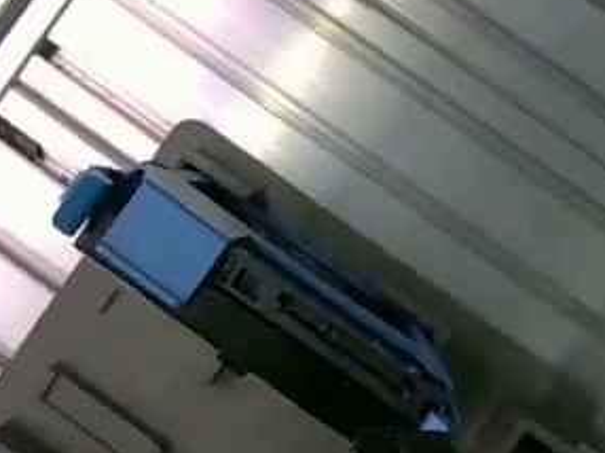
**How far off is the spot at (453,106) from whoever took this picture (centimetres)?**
36.5

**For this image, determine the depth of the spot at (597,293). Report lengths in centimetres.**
36.3

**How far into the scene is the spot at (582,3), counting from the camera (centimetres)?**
35.8

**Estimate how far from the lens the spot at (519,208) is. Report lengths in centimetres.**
36.3

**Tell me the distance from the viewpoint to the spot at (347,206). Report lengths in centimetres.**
36.7

